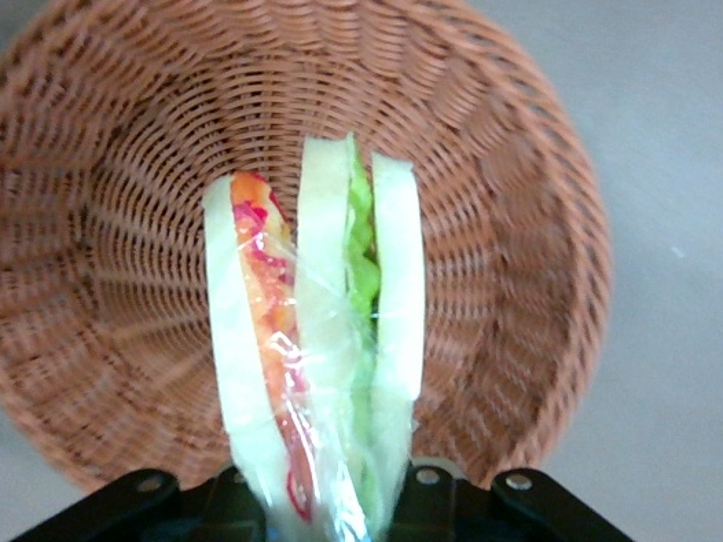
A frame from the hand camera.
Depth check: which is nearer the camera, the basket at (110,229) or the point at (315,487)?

The point at (315,487), by the look of it.

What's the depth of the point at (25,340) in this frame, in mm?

I'd say 269 mm.

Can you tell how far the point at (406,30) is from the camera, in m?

The point at (406,30) sits about 0.21 m away.

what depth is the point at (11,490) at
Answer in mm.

I'd say 353 mm.

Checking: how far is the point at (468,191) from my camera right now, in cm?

Roughly 26 cm from the viewpoint.

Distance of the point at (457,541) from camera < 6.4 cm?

No

